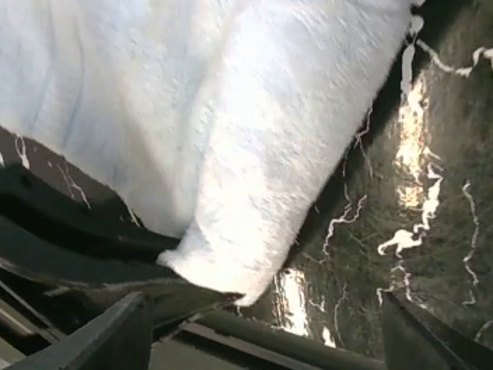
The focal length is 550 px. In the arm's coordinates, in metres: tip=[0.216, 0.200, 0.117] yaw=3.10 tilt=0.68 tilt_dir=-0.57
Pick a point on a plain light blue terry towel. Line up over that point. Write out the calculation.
Plain light blue terry towel: at (196, 44)
Where the gripper would land: (415, 167)
Offset right in the picture ≈ -0.094 m
Offset up in the picture ≈ 0.041 m
Picture right, in the arm's axes = (cos(yaw), sin(yaw)) = (cos(3.10), sin(3.10)) = (-0.999, 0.042)
Picture up, in the arm's axes = (-sin(yaw), cos(yaw)) = (-0.042, -0.999)
Move = offset right · picture right + offset up · picture up = -0.094 · (-0.999, 0.042) + 0.041 · (-0.042, -0.999) = (0.092, -0.045) m
New position = tip + move = (0.216, 0.200) + (0.092, -0.045) = (0.308, 0.155) m
Distance to move = √(0.092² + (-0.045)²) = 0.102 m
Lined up to begin with (within 0.02 m)? 0.102 ≥ 0.02, so no
